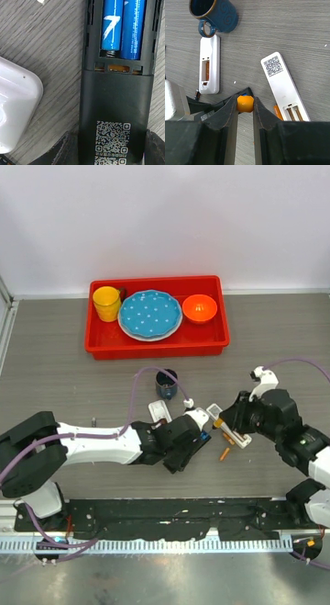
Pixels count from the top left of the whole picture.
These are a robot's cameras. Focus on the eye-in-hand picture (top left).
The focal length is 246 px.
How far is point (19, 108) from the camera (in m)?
0.125
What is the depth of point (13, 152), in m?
0.153
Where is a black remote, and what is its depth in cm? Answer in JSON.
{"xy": [116, 96], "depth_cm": 13.1}
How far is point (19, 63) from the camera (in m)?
0.137
